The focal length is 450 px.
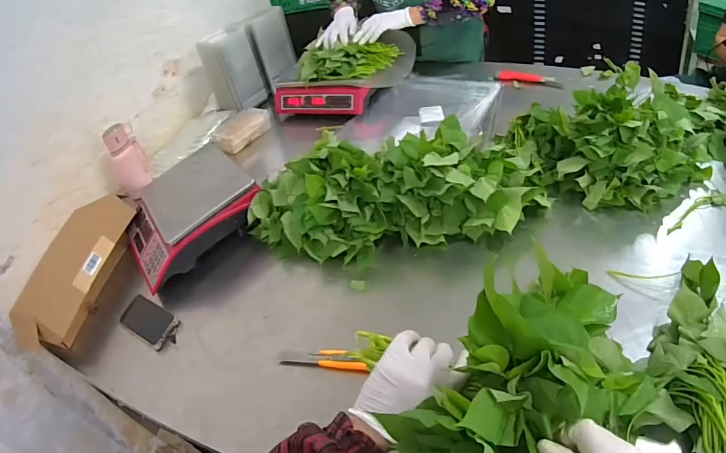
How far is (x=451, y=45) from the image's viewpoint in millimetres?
1375

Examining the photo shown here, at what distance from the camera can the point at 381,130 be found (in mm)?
1183

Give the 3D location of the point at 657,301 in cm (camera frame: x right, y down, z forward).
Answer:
(46.2, 11.5, 59.6)

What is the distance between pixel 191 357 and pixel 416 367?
513 mm

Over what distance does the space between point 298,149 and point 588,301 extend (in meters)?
1.140

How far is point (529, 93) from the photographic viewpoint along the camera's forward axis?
1173mm

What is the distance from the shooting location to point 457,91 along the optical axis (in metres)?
1.247

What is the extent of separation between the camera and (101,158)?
47.55 inches

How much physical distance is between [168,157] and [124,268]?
1.543 ft

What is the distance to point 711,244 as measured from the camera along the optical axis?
2.139 ft

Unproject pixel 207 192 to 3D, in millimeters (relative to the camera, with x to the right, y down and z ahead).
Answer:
(-338, -76, 925)

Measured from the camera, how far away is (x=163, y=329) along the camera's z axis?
81.8 centimetres

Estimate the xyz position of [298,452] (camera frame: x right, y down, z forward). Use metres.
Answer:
(-0.072, 0.208, 0.388)

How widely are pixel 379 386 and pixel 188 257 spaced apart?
0.637 m

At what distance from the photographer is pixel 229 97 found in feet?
4.775

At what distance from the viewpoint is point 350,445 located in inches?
14.91
